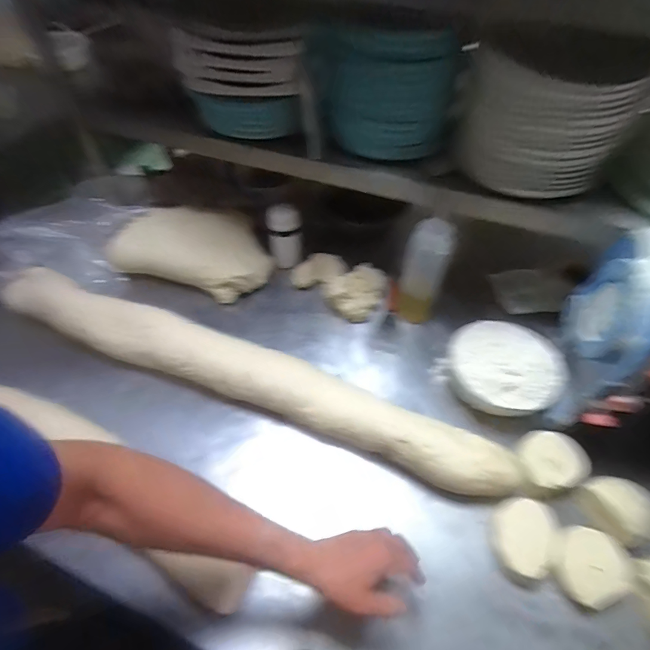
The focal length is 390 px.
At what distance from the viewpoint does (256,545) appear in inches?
15.49

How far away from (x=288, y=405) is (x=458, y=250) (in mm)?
586

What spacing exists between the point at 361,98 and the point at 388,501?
0.73 meters

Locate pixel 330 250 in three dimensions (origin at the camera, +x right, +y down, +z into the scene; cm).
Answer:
(1.3, -19.0, 100.6)

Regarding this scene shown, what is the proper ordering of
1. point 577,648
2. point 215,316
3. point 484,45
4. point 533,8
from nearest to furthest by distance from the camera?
point 577,648, point 533,8, point 484,45, point 215,316

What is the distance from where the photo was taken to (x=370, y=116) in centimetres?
75.1

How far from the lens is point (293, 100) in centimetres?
76.3

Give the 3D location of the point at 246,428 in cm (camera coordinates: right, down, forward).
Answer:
(-14.3, 18.8, 72.1)

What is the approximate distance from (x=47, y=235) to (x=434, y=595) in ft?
3.76

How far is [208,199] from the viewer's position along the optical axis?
1.06m

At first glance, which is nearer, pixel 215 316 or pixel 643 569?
pixel 643 569

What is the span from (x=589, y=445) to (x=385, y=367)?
18.95 inches

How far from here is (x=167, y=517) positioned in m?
0.37

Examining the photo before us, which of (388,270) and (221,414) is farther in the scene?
(388,270)

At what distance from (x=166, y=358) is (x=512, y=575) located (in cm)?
68.1

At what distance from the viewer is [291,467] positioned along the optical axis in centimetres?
69.9

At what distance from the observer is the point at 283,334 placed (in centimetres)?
87.4

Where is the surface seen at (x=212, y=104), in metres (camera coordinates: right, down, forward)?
(-0.217, -0.428, 0.765)

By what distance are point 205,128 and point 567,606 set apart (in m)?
1.07

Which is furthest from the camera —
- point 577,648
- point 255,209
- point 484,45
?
point 255,209

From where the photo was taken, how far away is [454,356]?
731mm

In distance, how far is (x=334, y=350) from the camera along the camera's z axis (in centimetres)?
84.5

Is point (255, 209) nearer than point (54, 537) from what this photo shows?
No
